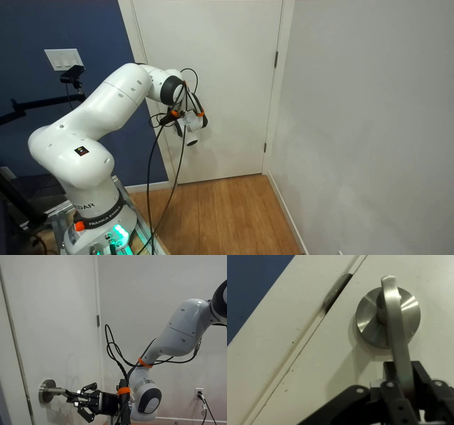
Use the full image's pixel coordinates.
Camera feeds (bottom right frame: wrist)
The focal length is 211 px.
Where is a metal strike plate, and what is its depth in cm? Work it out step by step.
Location: (338, 292)
Edge pixels: (323, 309), (348, 272)
Size in the image = √((348 - 323)² + (309 - 272)²) = 45 px
Actual size ≈ 5.3 cm
Depth = focal length · actual size / size in the image = 211 · 5.3 / 45 = 24.9 cm
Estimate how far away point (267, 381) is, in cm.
23.1
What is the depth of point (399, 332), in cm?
15.2
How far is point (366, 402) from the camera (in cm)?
11.7
